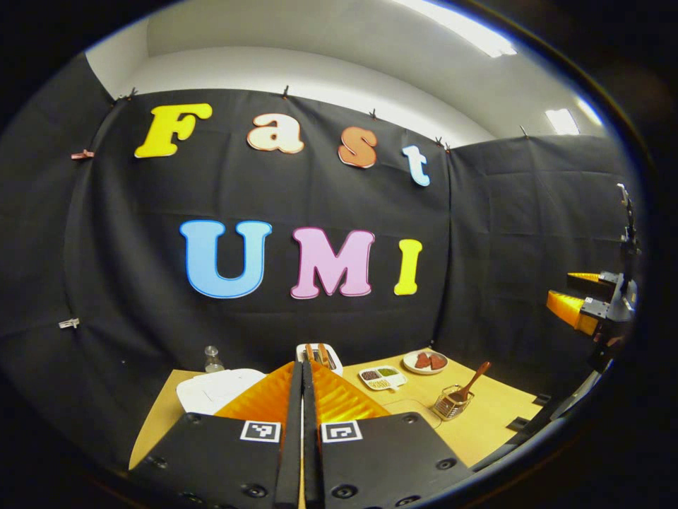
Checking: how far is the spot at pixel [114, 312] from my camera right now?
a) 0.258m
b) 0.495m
b
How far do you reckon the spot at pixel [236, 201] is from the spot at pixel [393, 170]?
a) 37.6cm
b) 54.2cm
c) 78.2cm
c
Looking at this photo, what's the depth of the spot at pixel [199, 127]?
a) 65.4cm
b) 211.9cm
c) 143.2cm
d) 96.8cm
a
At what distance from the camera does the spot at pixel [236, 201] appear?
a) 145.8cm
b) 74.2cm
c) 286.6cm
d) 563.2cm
b
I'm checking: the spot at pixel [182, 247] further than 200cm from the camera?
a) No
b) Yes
a
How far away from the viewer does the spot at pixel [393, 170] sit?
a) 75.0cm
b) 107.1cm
b
